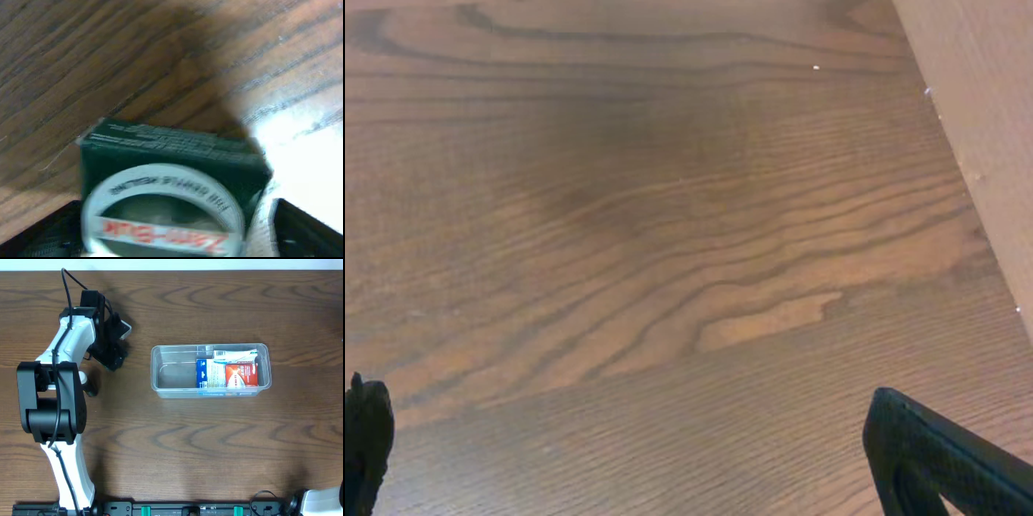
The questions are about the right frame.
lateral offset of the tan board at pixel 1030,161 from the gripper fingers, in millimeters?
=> Something like 307 mm right.
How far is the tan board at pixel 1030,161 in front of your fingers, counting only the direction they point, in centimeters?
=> 28.8 cm.
